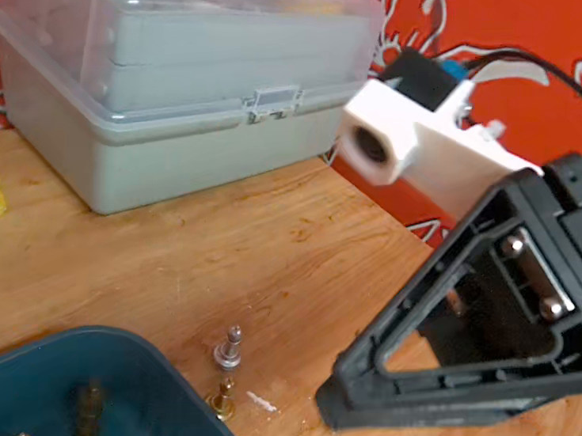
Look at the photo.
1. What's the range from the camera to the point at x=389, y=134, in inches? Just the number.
8
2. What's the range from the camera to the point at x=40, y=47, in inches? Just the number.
21
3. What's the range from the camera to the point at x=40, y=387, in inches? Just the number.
14
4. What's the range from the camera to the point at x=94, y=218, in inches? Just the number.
21
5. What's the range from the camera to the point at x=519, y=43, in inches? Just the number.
27
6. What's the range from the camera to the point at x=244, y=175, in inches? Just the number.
27
